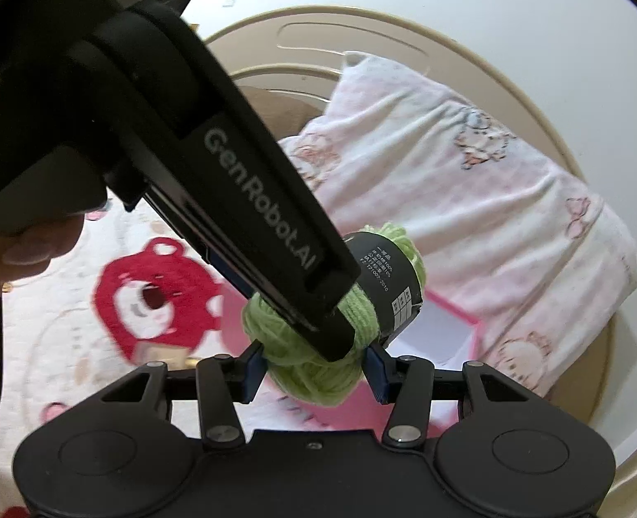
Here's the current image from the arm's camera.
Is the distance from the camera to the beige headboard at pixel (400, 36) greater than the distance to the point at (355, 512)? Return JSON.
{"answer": true}
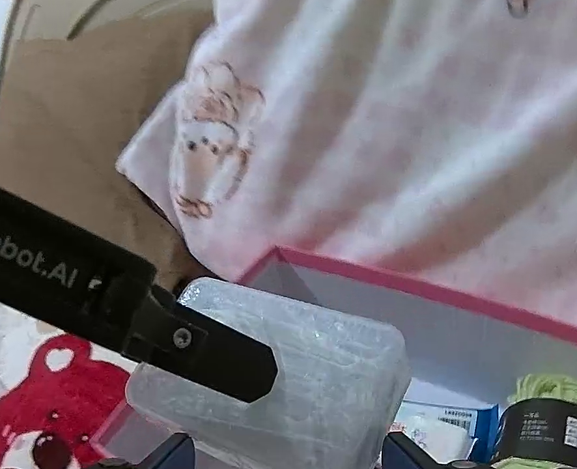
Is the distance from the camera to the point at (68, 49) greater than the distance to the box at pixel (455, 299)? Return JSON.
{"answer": true}
